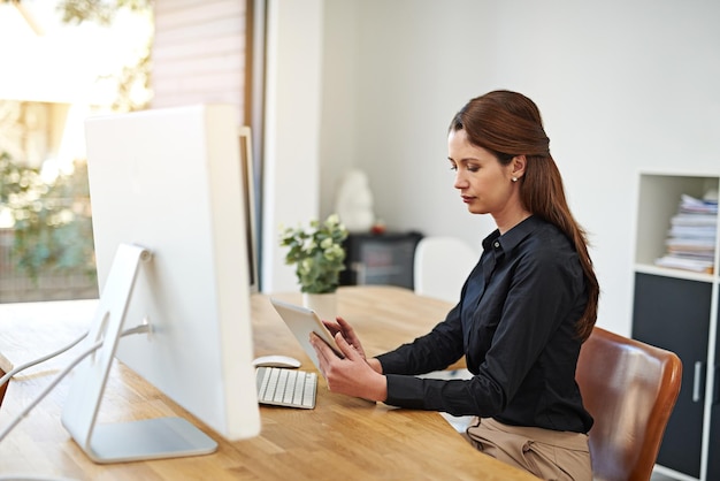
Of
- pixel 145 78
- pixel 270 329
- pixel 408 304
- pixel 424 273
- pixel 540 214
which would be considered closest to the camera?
pixel 540 214

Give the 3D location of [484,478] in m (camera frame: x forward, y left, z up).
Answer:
(1.46, -0.21, -0.39)

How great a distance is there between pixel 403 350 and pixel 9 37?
3.15m

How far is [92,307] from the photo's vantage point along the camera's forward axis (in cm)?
289

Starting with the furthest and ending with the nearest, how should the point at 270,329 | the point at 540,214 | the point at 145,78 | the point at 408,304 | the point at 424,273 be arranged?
the point at 145,78 → the point at 424,273 → the point at 408,304 → the point at 270,329 → the point at 540,214

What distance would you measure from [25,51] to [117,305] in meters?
3.40

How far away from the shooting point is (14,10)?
4.35 metres

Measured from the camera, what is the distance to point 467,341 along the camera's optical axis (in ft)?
6.57

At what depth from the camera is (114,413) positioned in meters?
1.71

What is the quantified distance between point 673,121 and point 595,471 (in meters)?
2.35

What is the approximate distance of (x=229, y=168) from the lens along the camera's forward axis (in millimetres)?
1208

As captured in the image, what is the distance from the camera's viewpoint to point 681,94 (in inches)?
152

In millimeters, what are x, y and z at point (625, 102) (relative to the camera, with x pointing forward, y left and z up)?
(4133, -1243, 645)

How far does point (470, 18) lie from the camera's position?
5.02m

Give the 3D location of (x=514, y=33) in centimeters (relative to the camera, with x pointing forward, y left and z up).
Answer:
(473, -83, 111)

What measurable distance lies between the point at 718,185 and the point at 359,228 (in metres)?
2.17

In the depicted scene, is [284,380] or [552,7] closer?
[284,380]

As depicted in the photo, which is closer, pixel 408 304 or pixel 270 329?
pixel 270 329

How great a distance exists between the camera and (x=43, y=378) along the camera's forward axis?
6.53 feet

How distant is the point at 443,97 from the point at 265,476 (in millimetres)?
4009

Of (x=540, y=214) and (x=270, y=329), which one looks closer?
(x=540, y=214)

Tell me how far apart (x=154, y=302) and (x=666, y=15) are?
321 cm

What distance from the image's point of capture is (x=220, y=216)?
1.21m
